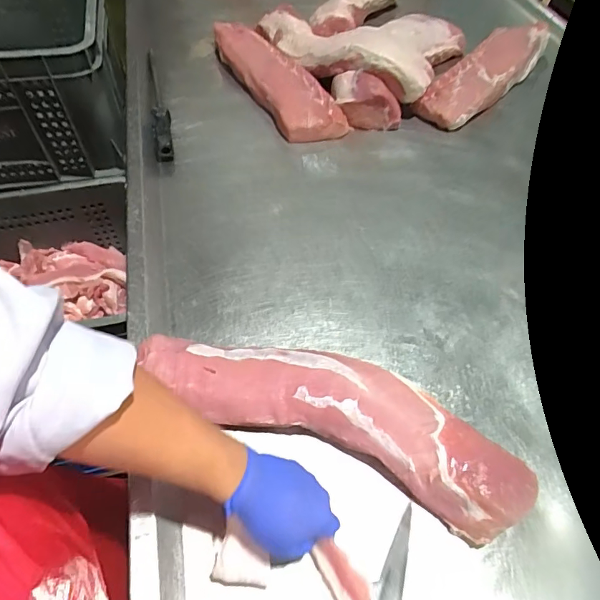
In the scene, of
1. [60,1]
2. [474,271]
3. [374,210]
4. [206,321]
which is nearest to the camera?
[206,321]

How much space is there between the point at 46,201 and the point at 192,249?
40.4cm

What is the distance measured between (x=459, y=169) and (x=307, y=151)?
0.998 ft

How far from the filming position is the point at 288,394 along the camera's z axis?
0.51 meters

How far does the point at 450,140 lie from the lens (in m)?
0.93

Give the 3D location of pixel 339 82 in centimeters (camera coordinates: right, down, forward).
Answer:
(8.3, -45.5, 91.9)

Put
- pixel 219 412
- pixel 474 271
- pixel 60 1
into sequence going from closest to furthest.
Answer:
pixel 219 412
pixel 474 271
pixel 60 1

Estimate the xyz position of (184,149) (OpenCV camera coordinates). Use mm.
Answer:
(-226, -295, 858)

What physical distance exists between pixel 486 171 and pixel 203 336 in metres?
0.66

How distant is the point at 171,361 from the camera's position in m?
0.52

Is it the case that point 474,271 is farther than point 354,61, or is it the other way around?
point 354,61

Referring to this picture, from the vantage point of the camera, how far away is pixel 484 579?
0.46 m

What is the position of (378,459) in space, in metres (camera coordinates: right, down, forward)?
(0.088, 0.179, 0.494)

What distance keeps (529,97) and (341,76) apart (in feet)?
1.60

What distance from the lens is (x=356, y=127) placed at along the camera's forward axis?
910 millimetres

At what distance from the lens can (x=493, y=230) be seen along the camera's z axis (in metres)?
0.76

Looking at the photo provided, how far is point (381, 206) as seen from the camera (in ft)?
2.67

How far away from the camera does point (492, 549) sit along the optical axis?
473mm

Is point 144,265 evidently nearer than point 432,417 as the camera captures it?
No

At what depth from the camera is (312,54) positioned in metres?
0.97

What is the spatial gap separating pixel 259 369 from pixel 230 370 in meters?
0.04

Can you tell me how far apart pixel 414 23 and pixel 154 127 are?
2.386 ft

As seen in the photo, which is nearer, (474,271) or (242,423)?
(242,423)
